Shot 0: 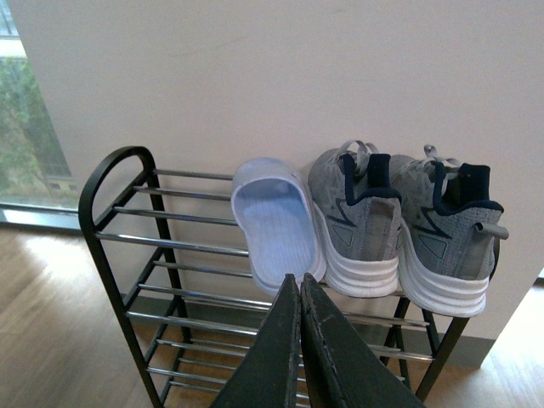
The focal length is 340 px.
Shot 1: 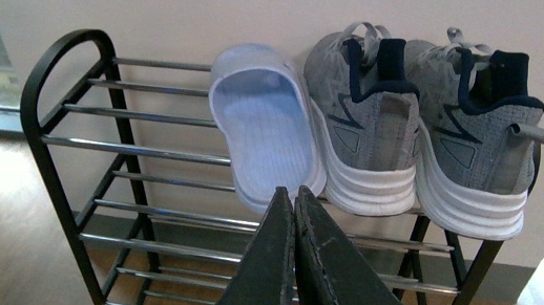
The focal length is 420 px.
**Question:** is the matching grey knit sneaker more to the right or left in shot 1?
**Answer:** right

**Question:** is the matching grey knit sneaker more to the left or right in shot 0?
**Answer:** right

